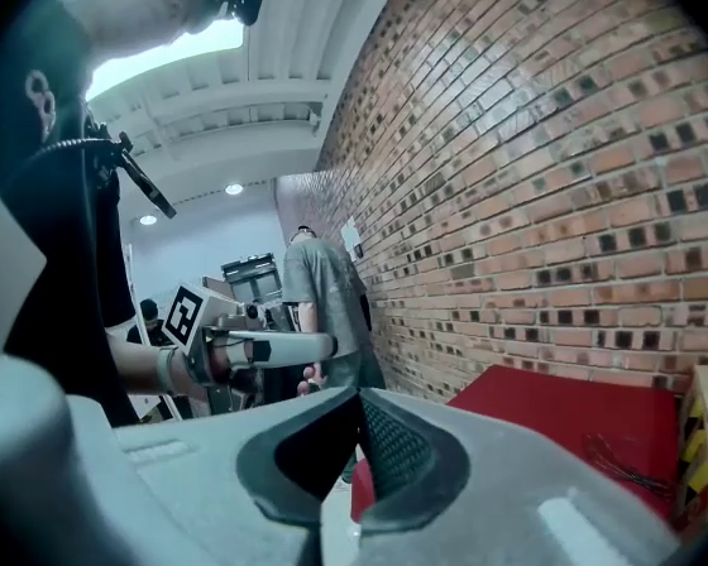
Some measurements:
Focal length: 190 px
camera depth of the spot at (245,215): 4.95 meters.
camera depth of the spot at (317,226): 2.25 meters.
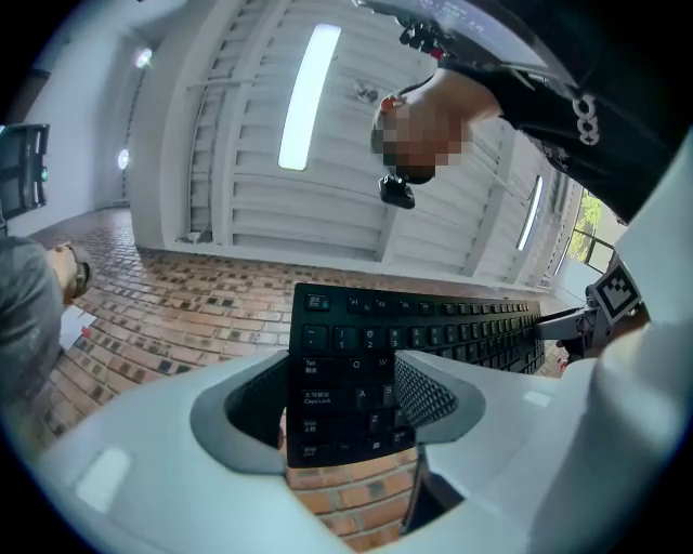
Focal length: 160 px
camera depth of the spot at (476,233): 1.93 meters.
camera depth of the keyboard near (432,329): 0.11 meters.
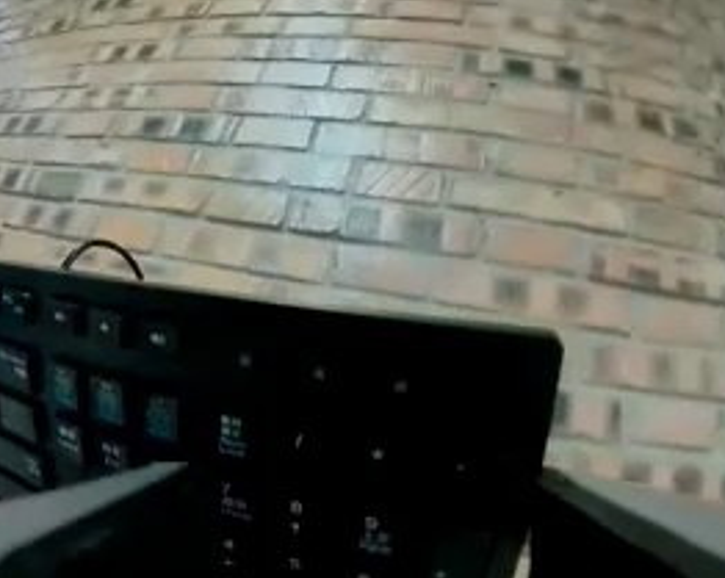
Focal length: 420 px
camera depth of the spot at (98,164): 0.59 meters.
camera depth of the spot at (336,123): 0.56 meters.
